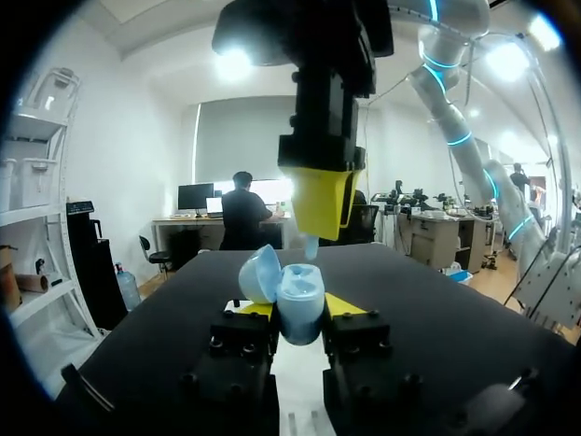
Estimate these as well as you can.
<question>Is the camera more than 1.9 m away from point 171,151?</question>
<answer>yes</answer>
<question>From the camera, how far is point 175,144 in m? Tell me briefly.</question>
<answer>2.44 m.</answer>
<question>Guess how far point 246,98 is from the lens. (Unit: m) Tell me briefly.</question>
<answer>I'd estimate 2.55 m.</answer>
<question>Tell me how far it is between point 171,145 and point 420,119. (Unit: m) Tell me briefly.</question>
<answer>Roughly 3.93 m in a straight line.</answer>
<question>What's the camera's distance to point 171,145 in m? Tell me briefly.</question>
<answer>Around 2.32 m.</answer>
